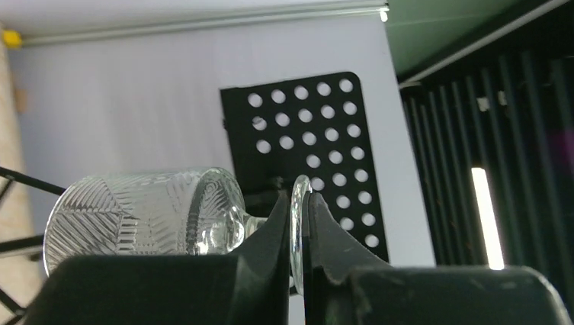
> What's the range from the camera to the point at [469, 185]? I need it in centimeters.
The camera is 233.7 centimeters from the point at [469, 185].
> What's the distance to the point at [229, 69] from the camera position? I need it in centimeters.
Close to 86.3 centimeters.
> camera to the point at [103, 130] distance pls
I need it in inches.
It's 32.3 inches away.
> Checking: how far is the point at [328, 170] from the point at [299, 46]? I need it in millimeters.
They're about 428 millimeters apart.
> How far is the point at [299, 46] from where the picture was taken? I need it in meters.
0.886 meters from the camera.
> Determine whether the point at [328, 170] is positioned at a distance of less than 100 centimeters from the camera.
Yes.
